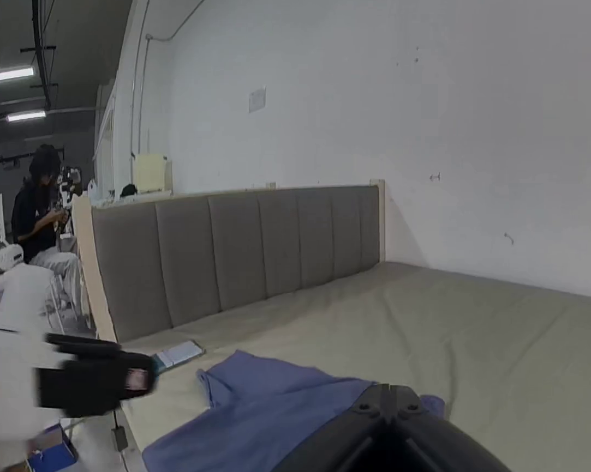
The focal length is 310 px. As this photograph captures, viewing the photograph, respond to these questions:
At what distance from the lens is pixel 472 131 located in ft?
3.393

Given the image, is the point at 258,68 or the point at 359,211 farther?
the point at 258,68

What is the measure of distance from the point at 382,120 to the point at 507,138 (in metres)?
0.607

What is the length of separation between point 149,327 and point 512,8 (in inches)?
65.58

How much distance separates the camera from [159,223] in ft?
2.627

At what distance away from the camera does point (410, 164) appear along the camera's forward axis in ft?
4.210

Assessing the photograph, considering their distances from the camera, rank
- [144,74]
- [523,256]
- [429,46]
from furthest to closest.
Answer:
1. [144,74]
2. [429,46]
3. [523,256]

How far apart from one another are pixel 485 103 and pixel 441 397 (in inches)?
42.42

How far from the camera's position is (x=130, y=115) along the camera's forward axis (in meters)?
3.876

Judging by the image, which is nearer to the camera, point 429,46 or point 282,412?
point 282,412

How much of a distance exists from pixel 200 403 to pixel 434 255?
43.00 inches

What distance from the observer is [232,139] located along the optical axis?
8.394 feet

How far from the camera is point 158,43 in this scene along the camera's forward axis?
3.898 meters

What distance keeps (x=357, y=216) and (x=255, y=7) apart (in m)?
2.151

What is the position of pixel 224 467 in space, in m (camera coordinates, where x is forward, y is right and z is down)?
(0.349, -0.120, 0.308)

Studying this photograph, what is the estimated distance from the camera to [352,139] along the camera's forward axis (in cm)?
152.9

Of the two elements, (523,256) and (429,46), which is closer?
(523,256)

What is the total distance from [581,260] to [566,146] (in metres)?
0.415

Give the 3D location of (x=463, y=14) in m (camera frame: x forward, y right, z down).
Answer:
(0.971, 0.622, -0.968)

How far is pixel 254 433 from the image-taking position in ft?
1.345

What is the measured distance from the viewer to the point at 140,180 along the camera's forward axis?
12.057ft

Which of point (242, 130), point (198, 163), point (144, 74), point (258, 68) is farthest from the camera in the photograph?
point (144, 74)

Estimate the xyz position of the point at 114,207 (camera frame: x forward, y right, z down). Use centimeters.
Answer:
(72.5, -46.7, -7.7)
